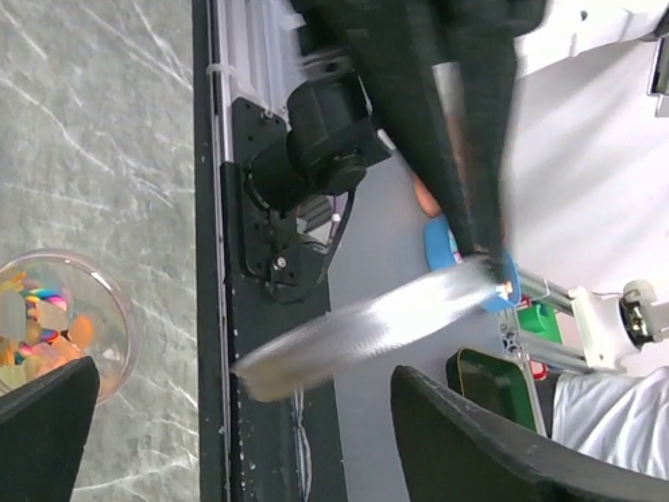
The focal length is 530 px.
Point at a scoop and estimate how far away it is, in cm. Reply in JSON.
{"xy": [367, 329], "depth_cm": 13.1}
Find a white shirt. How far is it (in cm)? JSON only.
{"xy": [634, 424], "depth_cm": 81.6}
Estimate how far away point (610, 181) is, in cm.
120.6
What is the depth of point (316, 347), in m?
0.134
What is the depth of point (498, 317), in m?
0.801
